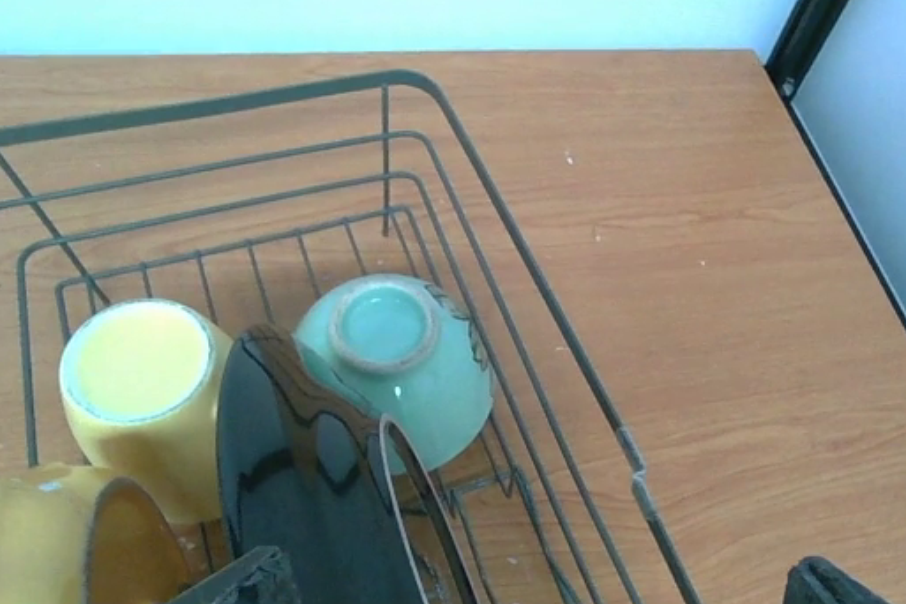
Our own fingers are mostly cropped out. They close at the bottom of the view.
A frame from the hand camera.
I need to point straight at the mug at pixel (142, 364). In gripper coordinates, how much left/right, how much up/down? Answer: left by 15.9 cm; down by 6.0 cm
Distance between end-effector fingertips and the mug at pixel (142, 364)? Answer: ~23.7 cm
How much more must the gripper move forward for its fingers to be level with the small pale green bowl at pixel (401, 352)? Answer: ~22.9 cm
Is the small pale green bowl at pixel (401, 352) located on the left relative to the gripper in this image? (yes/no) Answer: yes
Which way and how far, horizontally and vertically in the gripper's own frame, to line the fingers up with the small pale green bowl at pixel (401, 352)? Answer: left by 6.9 cm; down by 8.8 cm
